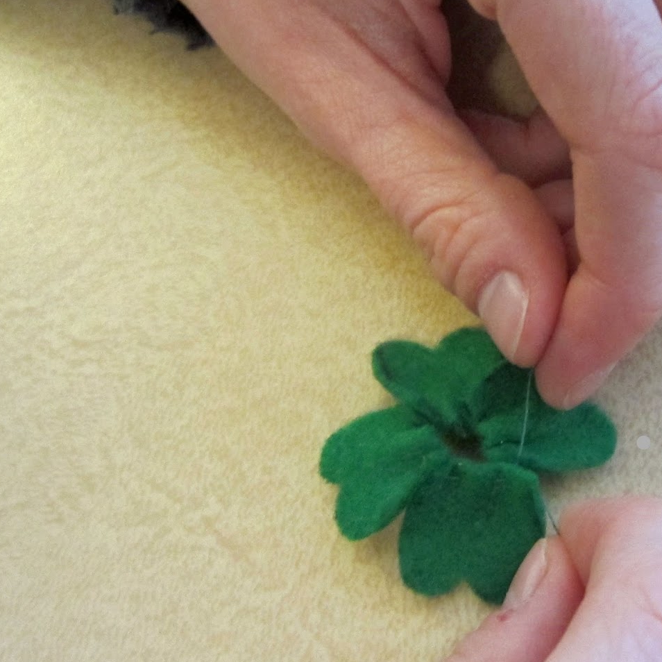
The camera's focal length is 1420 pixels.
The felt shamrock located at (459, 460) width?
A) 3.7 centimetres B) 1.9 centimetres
A
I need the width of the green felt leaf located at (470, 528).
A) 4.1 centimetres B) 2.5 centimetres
B
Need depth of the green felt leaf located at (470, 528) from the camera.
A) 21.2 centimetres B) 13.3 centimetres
A
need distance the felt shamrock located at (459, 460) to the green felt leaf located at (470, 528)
1.1 centimetres
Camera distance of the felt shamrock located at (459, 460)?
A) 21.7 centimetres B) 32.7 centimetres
A
